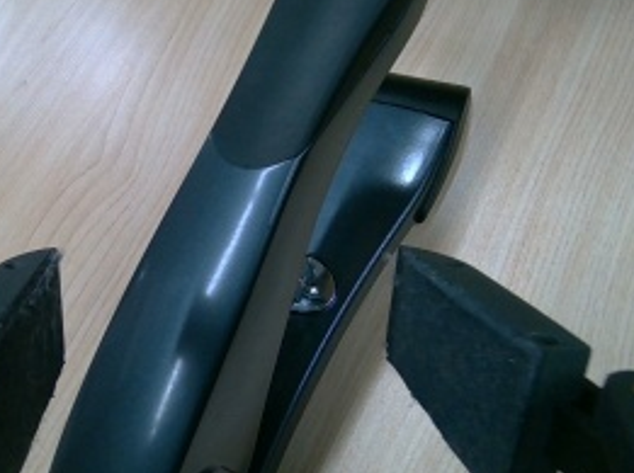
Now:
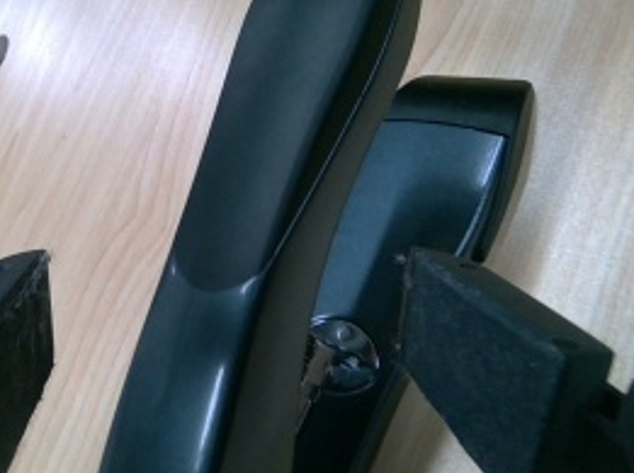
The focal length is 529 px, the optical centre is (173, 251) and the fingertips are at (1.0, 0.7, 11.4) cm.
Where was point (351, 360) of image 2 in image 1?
[310, 291]
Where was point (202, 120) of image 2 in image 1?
[178, 83]
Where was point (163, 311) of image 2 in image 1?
[196, 188]
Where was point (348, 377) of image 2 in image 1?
[304, 305]
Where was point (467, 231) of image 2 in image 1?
[413, 198]
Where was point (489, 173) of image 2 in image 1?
[435, 149]
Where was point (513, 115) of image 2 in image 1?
[458, 106]
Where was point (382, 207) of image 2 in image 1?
[349, 170]
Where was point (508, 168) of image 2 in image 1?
[452, 146]
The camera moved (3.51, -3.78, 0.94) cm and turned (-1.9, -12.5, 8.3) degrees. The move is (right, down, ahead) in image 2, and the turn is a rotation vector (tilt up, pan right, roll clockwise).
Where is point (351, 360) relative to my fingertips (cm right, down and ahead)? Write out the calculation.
Match in image 1: (310, 291)
Lens distortion: small
With the camera's turn undone = (310, 291) rotated by (1.9, 12.5, -8.3) degrees = (446, 245)
Shift in y = 245 - 360 = -115 px
Pixels from centre = 245 - 251 = -6 px
Depth = (focal length * move down - pixels from centre * move ahead) / shift = (529 * (-3.78) - (-6) * 0.94) / (-115) = (-1999.62 - (-5.64)) / (-115) = -1993.98 / (-115) = 17.3 cm
Right of the camera = (x - centre x) * depth / focal length = (351 - 173) * 17.3 / 529 = 5.8 cm
Down from the camera = (y - centre y) * depth / focal length = (360 - 251) * 17.3 / 529 = 3.6 cm
From the fingertips = (right, down, depth) - fingertips = (5.8, 3.6, 17.3) - (1.0, 0.7, 11.4) = (4.8, 2.9, 5.9) cm
Is that point where the fingertips would close? no
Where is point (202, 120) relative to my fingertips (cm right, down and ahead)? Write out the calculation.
Match in image 1: (178, 83)
Lens distortion: small
With the camera's turn undone = (178, 83) rotated by (1.9, 12.5, -8.3) degrees = (269, 52)
Shift in y = 52 - 120 = -68 px
Pixels from centre = 52 - 251 = -199 px
Depth = (focal length * move down - pixels from centre * move ahead) / shift = (529 * (-3.78) - (-199) * 0.94) / (-68) = (-1999.62 - (-187.06)) / (-68) = -1812.56 / (-68) = 26.7 cm
Right of the camera = (x - centre x) * depth / focal length = (202 - 173) * 26.7 / 529 = 1.5 cm
Down from the camera = (y - centre y) * depth / focal length = (120 - 251) * 26.7 / 529 = -6.6 cm
From the fingertips = (right, down, depth) - fingertips = (1.5, -6.6, 26.7) - (1.0, 0.7, 11.4) = (0.5, -7.3, 15.3) cm
Is that point where the fingertips would close? no
